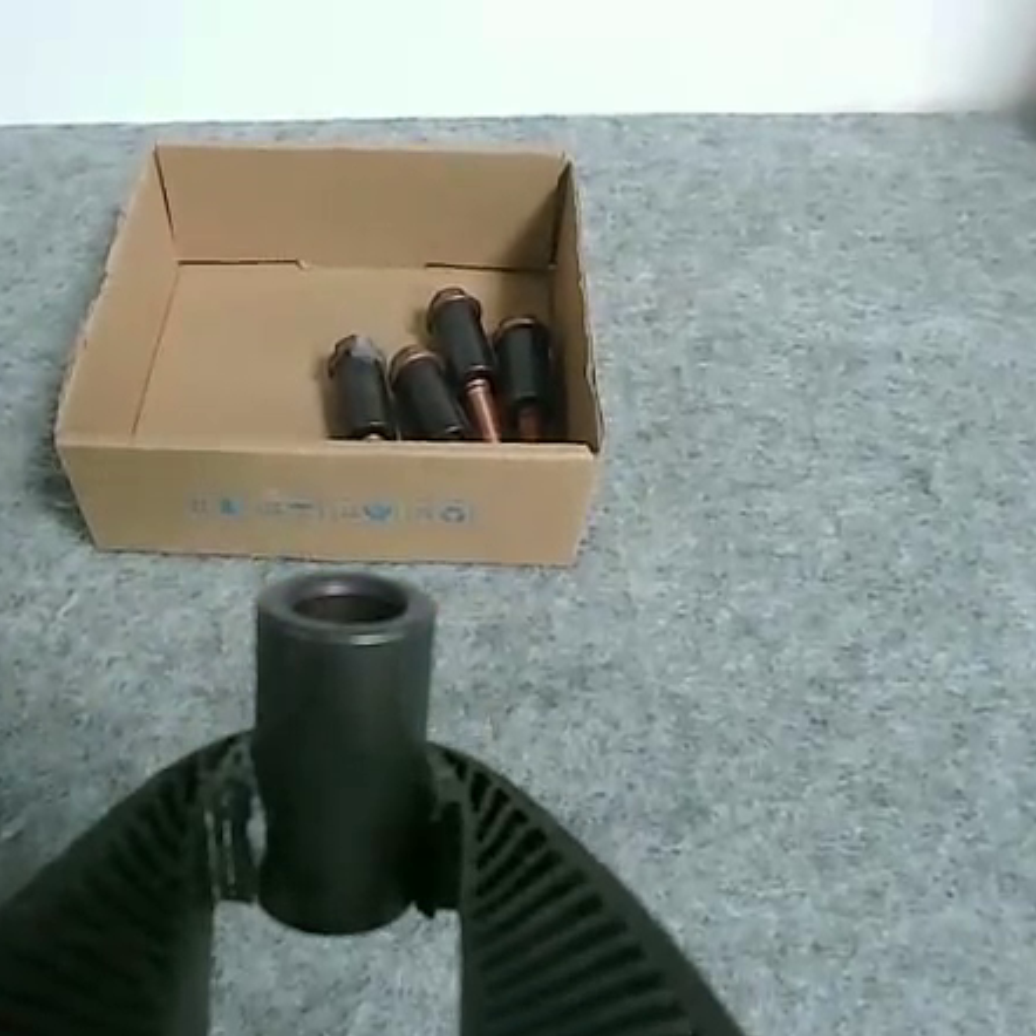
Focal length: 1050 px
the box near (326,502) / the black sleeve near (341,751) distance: 8.2 in.
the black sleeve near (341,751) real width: 0.7 in.
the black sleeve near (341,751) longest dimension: 1.5 in.
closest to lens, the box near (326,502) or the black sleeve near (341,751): The black sleeve.
